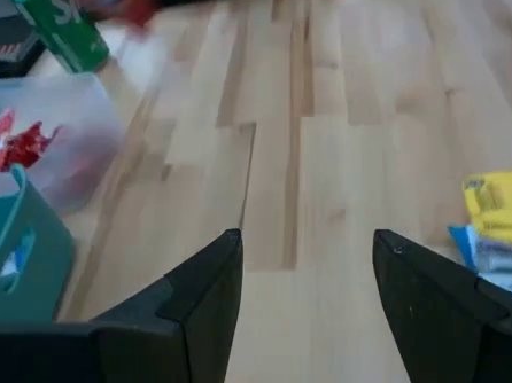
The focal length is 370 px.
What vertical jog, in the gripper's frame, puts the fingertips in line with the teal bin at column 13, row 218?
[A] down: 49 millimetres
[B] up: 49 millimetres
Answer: [A]
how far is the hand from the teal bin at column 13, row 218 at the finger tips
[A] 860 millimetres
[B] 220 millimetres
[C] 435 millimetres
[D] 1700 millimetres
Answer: [B]
